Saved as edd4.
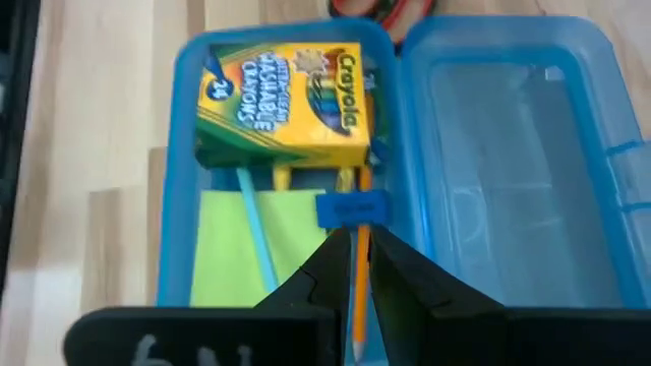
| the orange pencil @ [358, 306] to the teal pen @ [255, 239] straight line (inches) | 3 |
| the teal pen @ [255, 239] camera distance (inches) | 7 |
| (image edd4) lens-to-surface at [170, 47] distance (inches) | 10 |
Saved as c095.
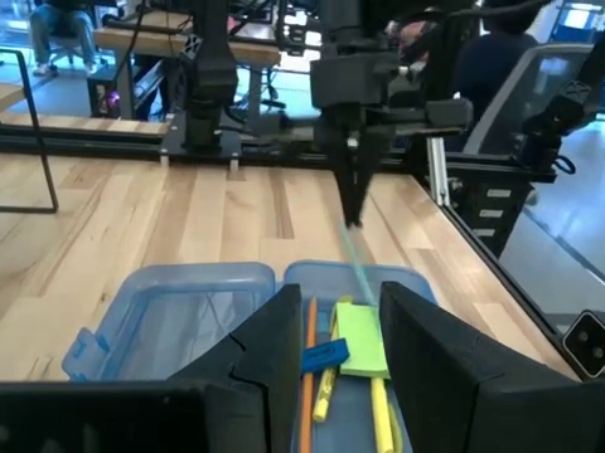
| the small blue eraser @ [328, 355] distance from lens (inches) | 13 |
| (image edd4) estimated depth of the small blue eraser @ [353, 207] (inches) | 8 |
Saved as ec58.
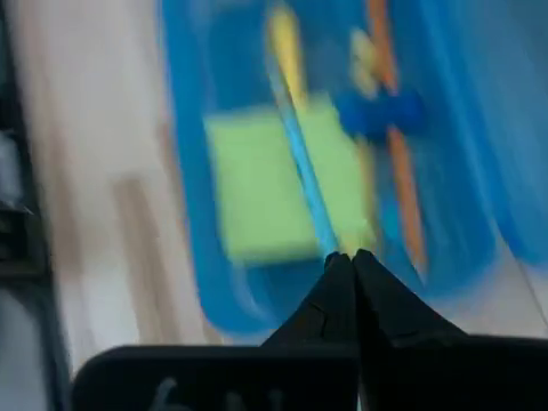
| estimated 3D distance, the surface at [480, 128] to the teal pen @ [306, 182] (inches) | 4 |
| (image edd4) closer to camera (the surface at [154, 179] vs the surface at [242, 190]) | surface at [242, 190] |
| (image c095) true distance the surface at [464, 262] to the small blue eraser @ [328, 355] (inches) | 10 |
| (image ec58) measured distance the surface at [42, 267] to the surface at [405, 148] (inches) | 10 |
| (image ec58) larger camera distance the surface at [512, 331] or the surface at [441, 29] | surface at [441, 29] |
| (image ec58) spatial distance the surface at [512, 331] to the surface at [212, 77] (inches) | 9 |
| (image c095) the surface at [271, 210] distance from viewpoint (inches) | 22 |
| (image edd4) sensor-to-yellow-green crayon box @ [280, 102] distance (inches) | 7 |
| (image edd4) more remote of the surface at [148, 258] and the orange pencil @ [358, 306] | surface at [148, 258] |
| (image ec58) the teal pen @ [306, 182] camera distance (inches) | 7 |
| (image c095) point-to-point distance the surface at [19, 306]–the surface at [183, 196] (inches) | 10 |
